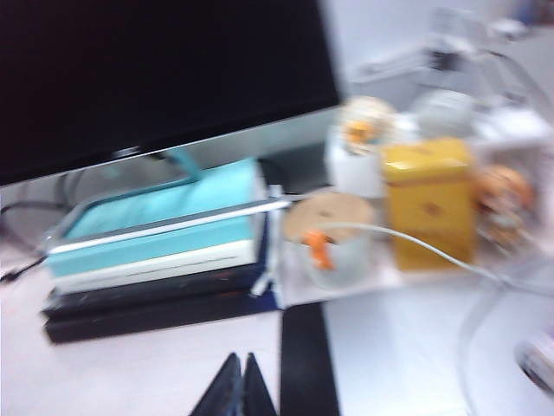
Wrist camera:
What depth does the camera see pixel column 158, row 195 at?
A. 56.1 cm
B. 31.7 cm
A. 56.1 cm
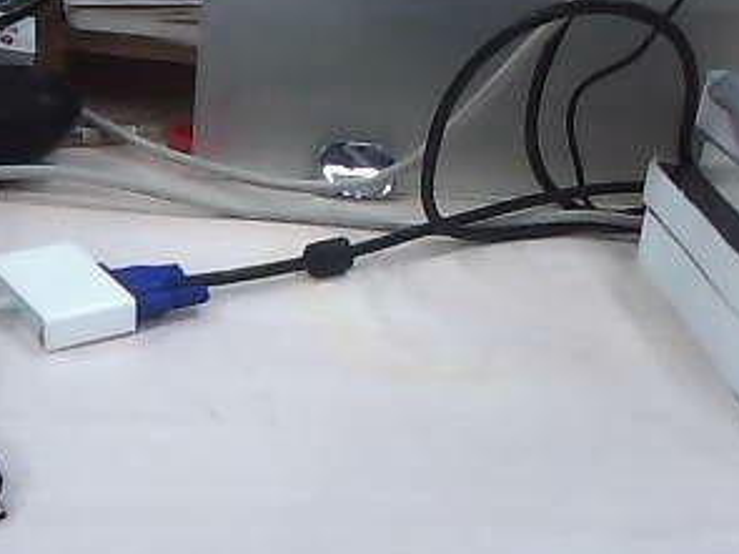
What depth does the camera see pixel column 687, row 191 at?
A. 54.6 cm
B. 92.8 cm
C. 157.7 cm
A. 54.6 cm
